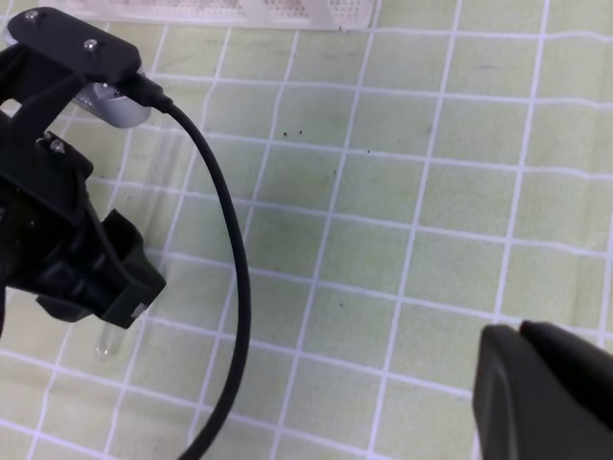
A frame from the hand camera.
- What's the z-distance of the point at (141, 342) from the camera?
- roughly 32.7 centimeters
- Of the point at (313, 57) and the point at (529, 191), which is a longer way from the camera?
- the point at (313, 57)
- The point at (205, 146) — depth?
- roughly 35.0 centimeters
